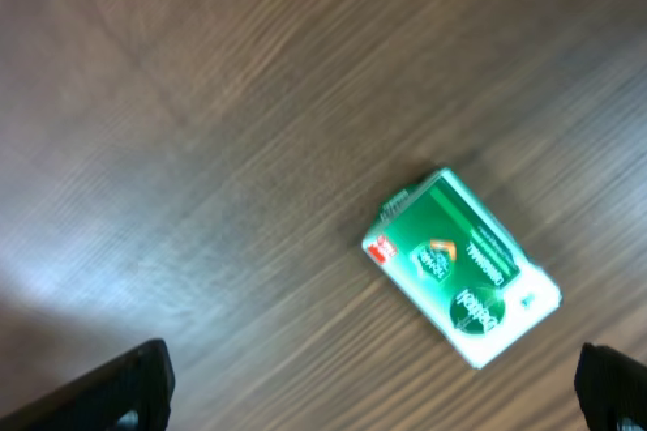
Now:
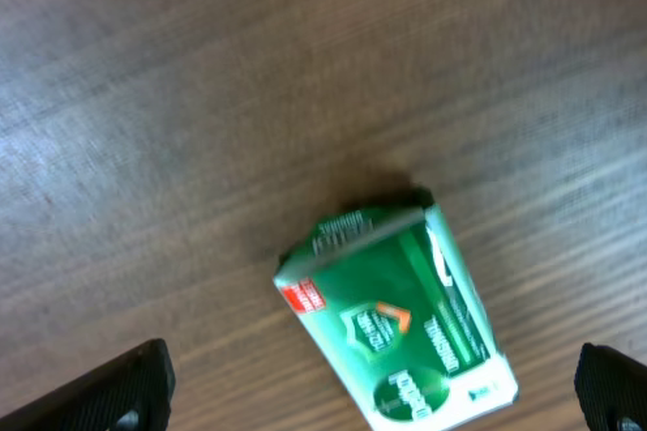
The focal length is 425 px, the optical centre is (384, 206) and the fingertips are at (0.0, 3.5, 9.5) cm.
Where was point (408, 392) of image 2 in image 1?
[474, 307]
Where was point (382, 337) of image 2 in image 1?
[441, 266]
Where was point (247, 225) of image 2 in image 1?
[339, 224]
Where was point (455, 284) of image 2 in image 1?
[478, 215]
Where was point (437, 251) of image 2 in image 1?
[457, 195]
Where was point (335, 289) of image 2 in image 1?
[400, 237]
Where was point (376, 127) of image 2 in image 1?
[401, 137]
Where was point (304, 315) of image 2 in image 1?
[385, 263]
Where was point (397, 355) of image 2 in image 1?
[455, 279]
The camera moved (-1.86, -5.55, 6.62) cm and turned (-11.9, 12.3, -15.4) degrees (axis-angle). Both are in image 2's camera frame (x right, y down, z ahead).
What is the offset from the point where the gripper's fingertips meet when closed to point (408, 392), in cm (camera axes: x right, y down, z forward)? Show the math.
Same point in image 1: (474, 307)
Lens distortion: small
Corrected for the turn = (474, 307) rotated by (11.9, -12.3, 15.4) degrees = (364, 224)
Shift in y = 224 - 392 = -168 px
Pixels from centre = 224 - 206 = 18 px
Depth = (focal length * move down - pixels from centre * move ahead) / shift = (425 * (-5.55) - 18 * 6.62) / (-168) = (-2358.75 - 119.16) / (-168) = -2477.91 / (-168) = 14.7 cm
Right of the camera = (x - centre x) * depth / focal length = (408 - 384) * 14.7 / 425 = 0.8 cm
Down from the camera = (y - centre y) * depth / focal length = (392 - 206) * 14.7 / 425 = 6.4 cm
From the fingertips = (right, down, depth) - fingertips = (0.8, 6.4, 14.7) - (0.0, 3.5, 9.5) = (0.8, 2.9, 5.2) cm
Between the fingers? no
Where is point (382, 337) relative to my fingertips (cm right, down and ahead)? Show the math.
Same point in image 1: (441, 266)
Lens distortion: small
Corrected for the turn = (441, 266) rotated by (11.9, -12.3, 15.4) degrees = (344, 179)
Shift in y = 179 - 337 = -158 px
Pixels from centre = 179 - 206 = -27 px
Depth = (focal length * move down - pixels from centre * move ahead) / shift = (425 * (-5.55) - (-27) * 6.62) / (-158) = (-2358.75 - (-178.74)) / (-158) = -2180.01 / (-158) = 13.8 cm
Right of the camera = (x - centre x) * depth / focal length = (382 - 384) * 13.8 / 425 = -0.1 cm
Down from the camera = (y - centre y) * depth / focal length = (337 - 206) * 13.8 / 425 = 4.3 cm
From the fingertips = (right, down, depth) - fingertips = (-0.1, 4.3, 13.8) - (0.0, 3.5, 9.5) = (-0.1, 0.8, 4.3) cm
Between the fingers? no
